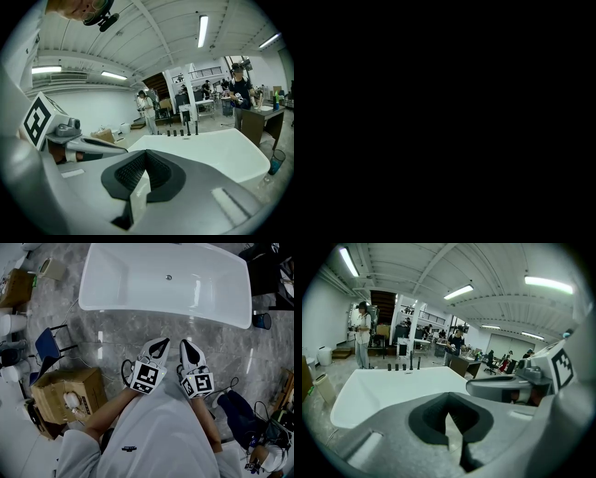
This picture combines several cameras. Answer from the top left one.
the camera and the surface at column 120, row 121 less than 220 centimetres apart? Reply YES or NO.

NO

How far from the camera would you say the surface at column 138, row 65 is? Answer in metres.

roughly 2.460 metres

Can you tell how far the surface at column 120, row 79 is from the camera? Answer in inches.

roughly 129.0 inches

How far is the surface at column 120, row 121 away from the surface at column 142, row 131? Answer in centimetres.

roughly 146.3 centimetres

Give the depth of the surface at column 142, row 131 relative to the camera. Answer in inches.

roughly 132.2 inches

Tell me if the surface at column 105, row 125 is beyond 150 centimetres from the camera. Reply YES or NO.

YES

